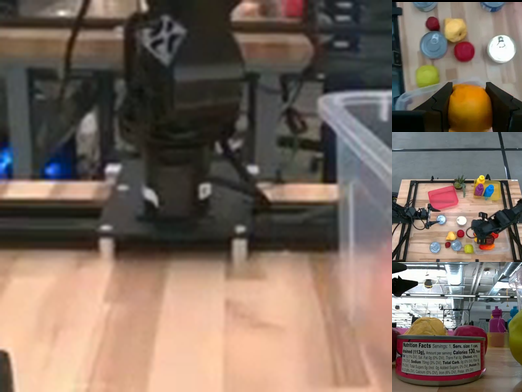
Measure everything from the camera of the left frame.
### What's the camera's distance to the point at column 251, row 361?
20.6 inches.

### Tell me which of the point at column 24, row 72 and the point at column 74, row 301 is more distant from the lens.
The point at column 24, row 72.

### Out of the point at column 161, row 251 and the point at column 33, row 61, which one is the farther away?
The point at column 33, row 61.

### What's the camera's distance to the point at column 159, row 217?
28.1 inches.

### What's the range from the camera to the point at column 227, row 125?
27.0 inches.

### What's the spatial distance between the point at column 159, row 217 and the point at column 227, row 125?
3.8 inches.

